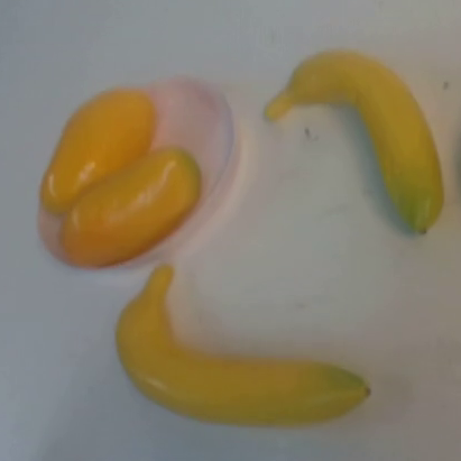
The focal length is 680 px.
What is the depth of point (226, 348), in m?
0.443
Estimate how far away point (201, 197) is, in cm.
50.9
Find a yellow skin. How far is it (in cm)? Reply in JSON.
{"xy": [197, 385], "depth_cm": 39.2}
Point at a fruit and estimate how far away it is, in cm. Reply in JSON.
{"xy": [108, 132], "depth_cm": 51.4}
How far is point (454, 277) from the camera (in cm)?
39.5
